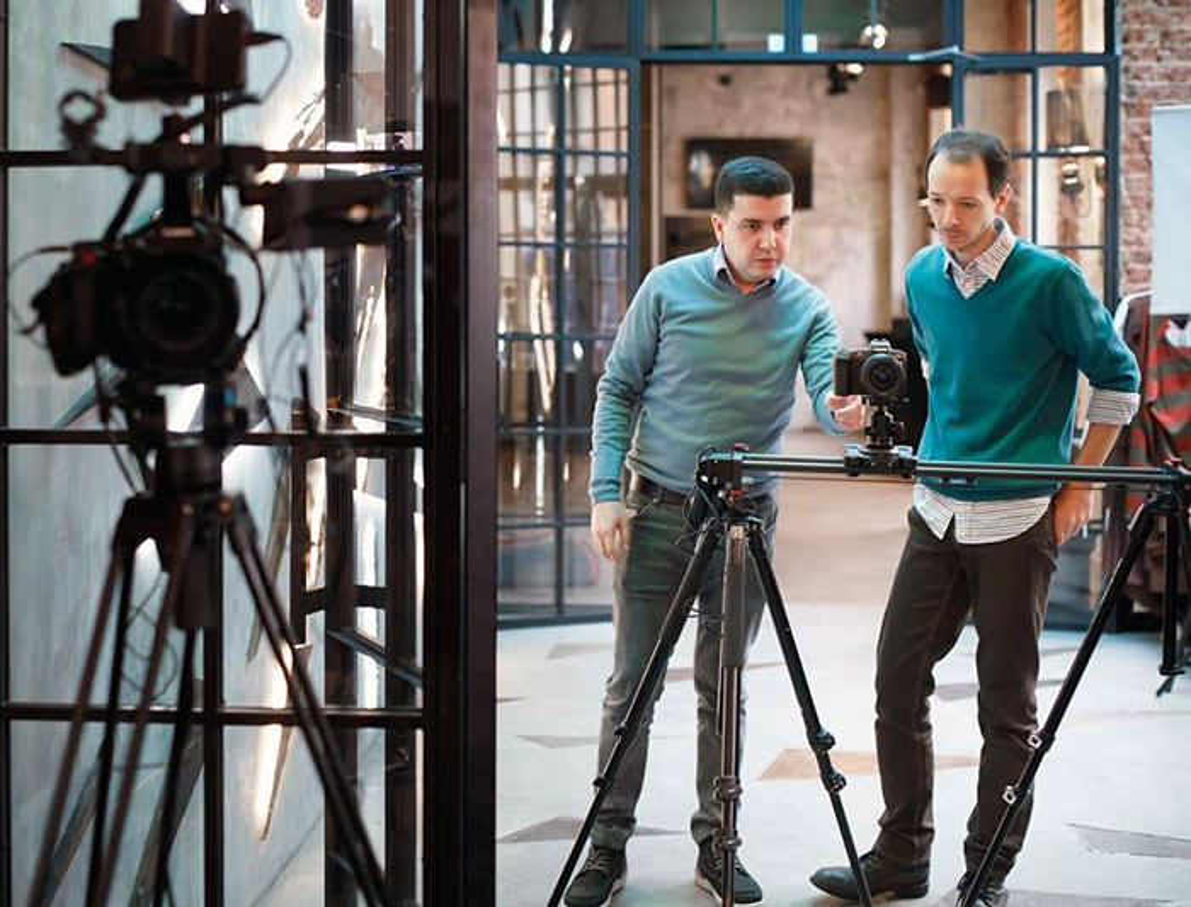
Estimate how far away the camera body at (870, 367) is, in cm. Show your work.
Endpoints: (833, 371), (907, 371)
Actual size ≈ 12.3 cm
Size in pixels = 907 − 833 = 74 px
Focal length ≈ 1700 px
Distance = focal length × actual size / size in pixels = 1700 × 12.3 / 74 = 282.6 cm
